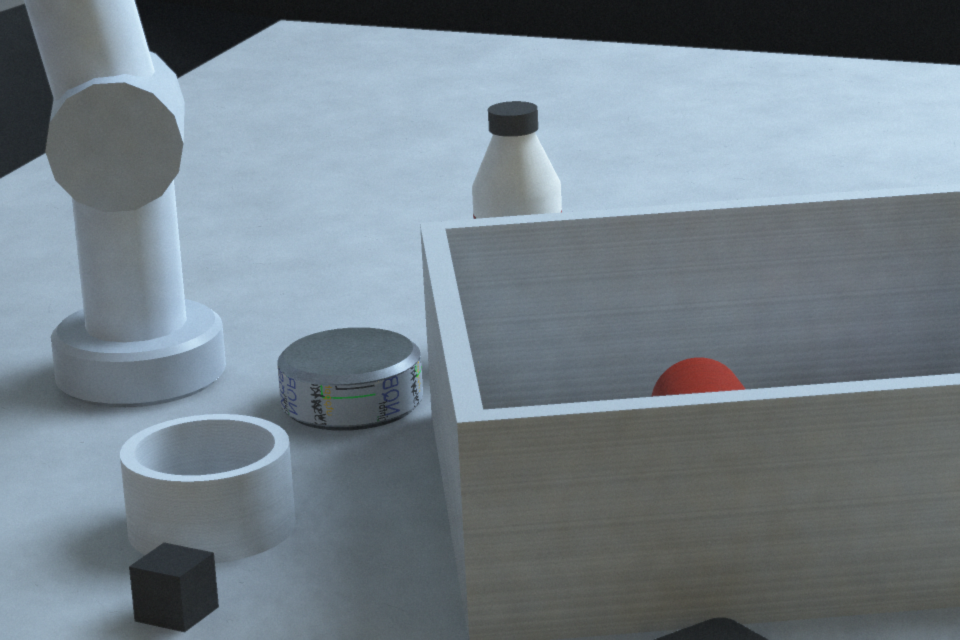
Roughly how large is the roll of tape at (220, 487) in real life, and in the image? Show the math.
Physical span ≈ 9.0 cm
Endpoints: (124, 495), (292, 482)
Span in the image = sqrt((292 - 124)^2 + (495 - 482)^2) = 169 px
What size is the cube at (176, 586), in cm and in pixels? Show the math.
Physical span ≈ 4.4 cm
Endpoints: (131, 591), (216, 583)
Span in the image = sqrt((216 - 131)^2 + (591 - 583)^2) = 85 px
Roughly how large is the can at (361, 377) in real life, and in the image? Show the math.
Physical span ≈ 8.3 cm
Endpoints: (279, 384), (421, 373)
Span in the image = sqrt((421 - 279)^2 + (384 - 373)^2) = 142 px
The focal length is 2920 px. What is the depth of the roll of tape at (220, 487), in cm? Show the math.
Distance from the camera = focal length * physical span / span in the image = 2920 * 9.0 / 169 = 155.5 cm
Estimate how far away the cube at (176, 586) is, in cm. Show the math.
Distance from the camera = focal length * physical span / span in the image = 2920 * 4.4 / 85 = 151.2 cm
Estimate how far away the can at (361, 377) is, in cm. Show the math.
Distance from the camera = focal length * physical span / span in the image = 2920 * 8.3 / 142 = 170.7 cm
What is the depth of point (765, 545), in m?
1.437
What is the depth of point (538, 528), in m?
1.425
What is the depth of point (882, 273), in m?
1.700
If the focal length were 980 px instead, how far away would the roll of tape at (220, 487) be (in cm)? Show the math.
Distance from the camera = focal length * physical span / span in the image = 980 * 9.0 / 169 = 52.2 cm
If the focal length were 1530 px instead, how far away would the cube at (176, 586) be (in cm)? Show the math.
Distance from the camera = focal length * physical span / span in the image = 1530 * 4.4 / 85 = 79.2 cm
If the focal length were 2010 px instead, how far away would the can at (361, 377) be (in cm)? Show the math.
Distance from the camera = focal length * physical span / span in the image = 2010 * 8.3 / 142 = 117.5 cm
